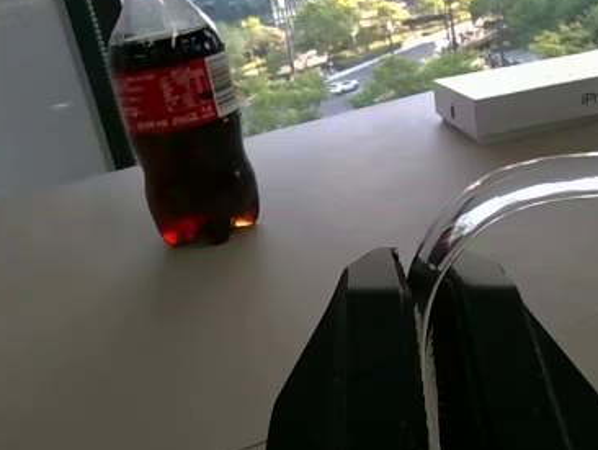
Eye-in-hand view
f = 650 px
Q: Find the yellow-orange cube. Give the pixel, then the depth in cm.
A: The camera can't see the yellow-orange cube from here.
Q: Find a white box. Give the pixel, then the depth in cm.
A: (592, 89), 42.2 centimetres
